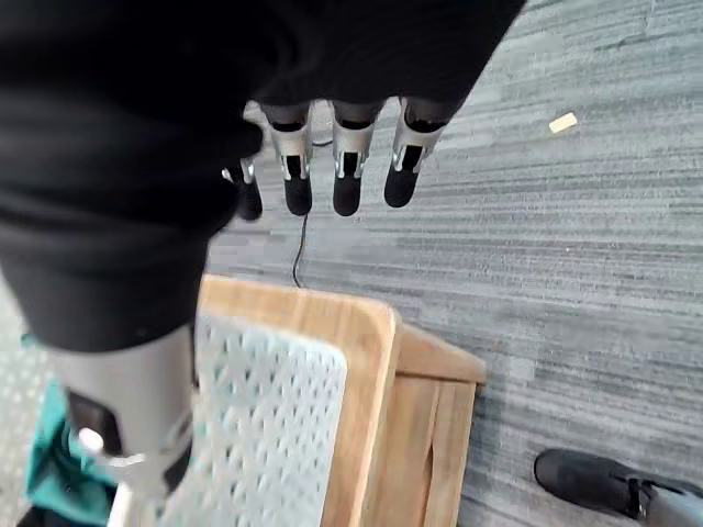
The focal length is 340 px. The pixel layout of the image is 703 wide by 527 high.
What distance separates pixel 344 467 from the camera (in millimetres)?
227

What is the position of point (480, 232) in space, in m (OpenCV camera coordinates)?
(0.278, -0.104, 0.701)

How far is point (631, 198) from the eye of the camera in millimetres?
583

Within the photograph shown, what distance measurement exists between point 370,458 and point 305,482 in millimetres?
45

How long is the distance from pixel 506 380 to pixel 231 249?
2.959 feet

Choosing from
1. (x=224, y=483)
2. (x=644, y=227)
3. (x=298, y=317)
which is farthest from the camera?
(x=644, y=227)

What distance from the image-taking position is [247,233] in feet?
3.675

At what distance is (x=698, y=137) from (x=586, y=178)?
0.539ft

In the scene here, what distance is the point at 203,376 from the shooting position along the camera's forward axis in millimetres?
148

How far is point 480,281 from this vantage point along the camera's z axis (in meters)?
0.676

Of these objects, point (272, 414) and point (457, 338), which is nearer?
point (272, 414)

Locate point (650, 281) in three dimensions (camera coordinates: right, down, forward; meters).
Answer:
(0.483, -0.003, 0.542)

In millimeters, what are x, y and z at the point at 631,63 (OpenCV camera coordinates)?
(534, -410, 634)

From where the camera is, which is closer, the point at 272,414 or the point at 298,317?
the point at 272,414

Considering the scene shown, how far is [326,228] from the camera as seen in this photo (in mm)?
920

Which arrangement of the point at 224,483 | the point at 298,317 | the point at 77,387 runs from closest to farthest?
the point at 77,387
the point at 224,483
the point at 298,317

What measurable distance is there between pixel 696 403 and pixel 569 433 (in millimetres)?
170

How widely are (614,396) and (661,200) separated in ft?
1.079

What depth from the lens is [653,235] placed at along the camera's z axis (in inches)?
21.87

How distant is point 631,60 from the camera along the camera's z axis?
2.084 feet

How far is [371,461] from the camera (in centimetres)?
22.3

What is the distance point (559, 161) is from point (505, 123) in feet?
0.479

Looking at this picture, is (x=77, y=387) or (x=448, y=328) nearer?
(x=77, y=387)
